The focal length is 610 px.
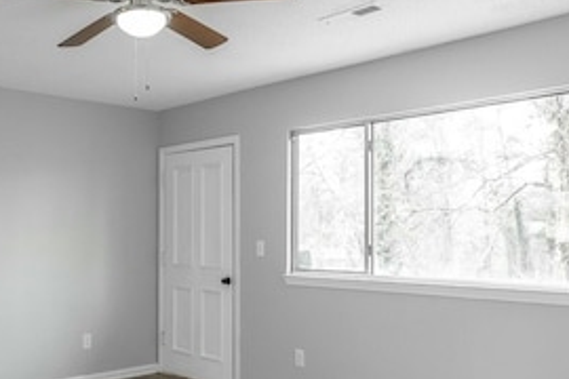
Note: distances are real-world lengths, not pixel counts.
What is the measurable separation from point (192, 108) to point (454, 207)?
2.63 m

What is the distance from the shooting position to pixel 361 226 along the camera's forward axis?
4.56m

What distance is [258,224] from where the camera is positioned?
200 inches

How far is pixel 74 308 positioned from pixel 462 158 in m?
3.39

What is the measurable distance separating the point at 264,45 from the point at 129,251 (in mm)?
2643

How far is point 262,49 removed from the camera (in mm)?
4022

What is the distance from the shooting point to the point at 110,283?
17.9 feet

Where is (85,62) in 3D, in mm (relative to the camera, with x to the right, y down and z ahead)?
(-1398, -884, 4162)

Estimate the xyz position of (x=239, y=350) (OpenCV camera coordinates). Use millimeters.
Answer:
(-401, 1366, 5098)

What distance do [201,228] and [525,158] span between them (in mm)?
2784

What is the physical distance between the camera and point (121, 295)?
5.54 meters

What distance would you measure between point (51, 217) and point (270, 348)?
7.12ft

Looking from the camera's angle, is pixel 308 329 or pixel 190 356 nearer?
pixel 308 329

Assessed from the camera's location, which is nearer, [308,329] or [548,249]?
[548,249]

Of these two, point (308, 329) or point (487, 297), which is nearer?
point (487, 297)

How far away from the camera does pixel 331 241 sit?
473cm

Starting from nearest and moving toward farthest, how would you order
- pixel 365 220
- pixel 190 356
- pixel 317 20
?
pixel 317 20, pixel 365 220, pixel 190 356

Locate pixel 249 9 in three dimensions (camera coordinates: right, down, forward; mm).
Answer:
(-200, -937, 3260)

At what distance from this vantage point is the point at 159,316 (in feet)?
19.0

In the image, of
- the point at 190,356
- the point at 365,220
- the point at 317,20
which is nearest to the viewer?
the point at 317,20

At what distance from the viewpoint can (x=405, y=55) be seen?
4.28 m

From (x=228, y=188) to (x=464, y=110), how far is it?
2079mm

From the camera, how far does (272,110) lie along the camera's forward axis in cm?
504
